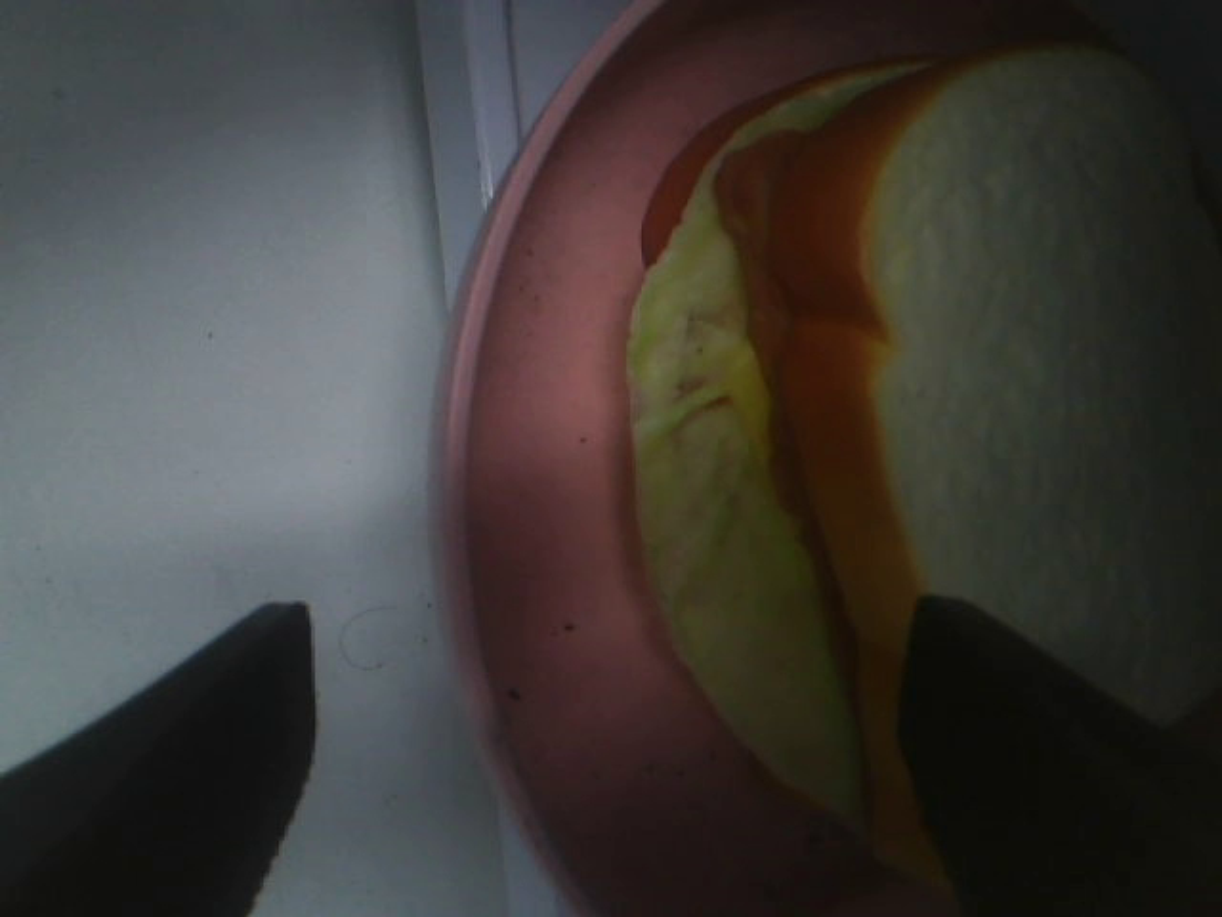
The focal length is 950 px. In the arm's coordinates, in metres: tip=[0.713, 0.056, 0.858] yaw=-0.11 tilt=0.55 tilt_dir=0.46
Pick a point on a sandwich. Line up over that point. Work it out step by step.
Sandwich: at (993, 344)
Spot straight below the gripper: (478, 584)
Error right in the image ~ 0.077 m
Error up in the image ~ 0.042 m
Image right, in the arm's axes = (cos(yaw), sin(yaw)) = (cos(-0.11), sin(-0.11)) = (0.994, -0.110)
Image up, in the arm's axes = (-sin(yaw), cos(yaw)) = (0.110, 0.994)
Move = error right * image right + error up * image up = 0.077 * (0.994, -0.110) + 0.042 * (0.110, 0.994) = (0.081, 0.033) m
Goal = tip + move = (0.713, 0.056) + (0.081, 0.033) = (0.794, 0.089) m
Length of the move = sqrt(0.081**2 + 0.033**2) = 0.087 m
Lined up before the move (within 0.02 m)? 0.087 >= 0.02, so no
